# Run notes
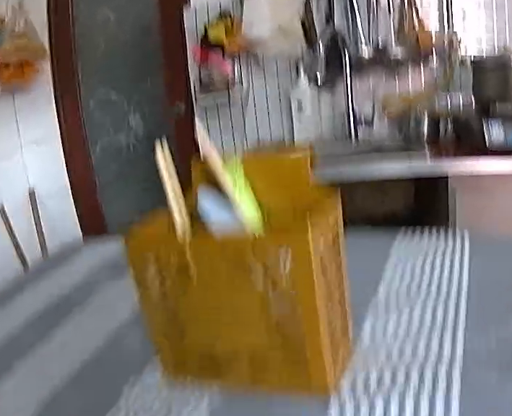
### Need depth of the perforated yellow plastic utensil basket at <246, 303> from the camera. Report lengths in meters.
0.298 m

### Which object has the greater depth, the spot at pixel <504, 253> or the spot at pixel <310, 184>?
The spot at pixel <504, 253>

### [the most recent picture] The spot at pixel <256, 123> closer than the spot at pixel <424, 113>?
No

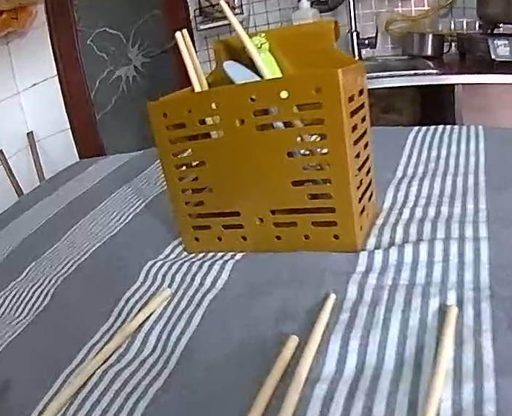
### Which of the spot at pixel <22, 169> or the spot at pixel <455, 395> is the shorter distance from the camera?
The spot at pixel <455, 395>

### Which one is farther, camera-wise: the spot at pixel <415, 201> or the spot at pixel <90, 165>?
The spot at pixel <90, 165>

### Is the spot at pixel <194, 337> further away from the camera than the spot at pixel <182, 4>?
No

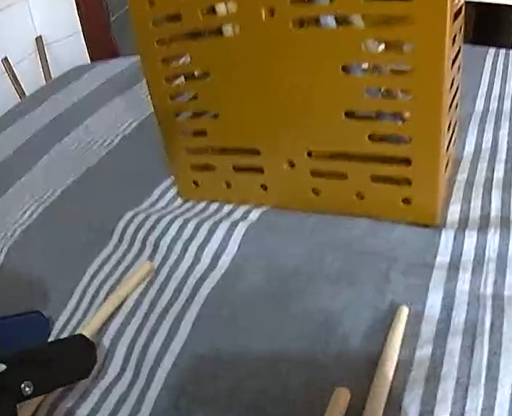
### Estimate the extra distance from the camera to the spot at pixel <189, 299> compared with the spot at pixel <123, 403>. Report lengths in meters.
0.035 m

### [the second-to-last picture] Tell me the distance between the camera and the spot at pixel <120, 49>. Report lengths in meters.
1.707 m

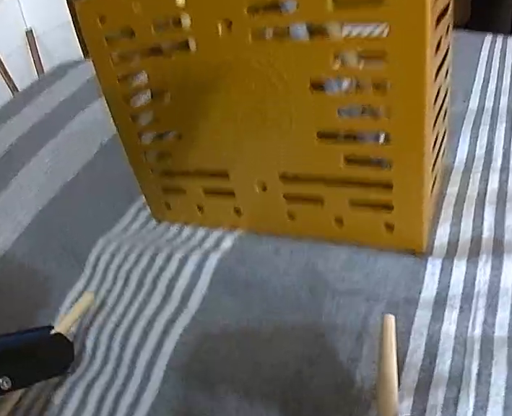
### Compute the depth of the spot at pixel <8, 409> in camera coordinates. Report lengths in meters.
0.178 m

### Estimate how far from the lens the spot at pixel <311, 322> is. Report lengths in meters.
0.167 m

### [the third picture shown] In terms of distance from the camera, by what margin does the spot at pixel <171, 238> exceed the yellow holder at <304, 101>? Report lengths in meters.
0.039 m

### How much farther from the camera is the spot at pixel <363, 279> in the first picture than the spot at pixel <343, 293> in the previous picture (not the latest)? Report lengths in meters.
0.286 m

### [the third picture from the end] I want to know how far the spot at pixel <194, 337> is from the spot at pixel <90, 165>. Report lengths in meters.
0.591 m

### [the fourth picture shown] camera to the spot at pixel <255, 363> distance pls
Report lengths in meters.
0.159 m

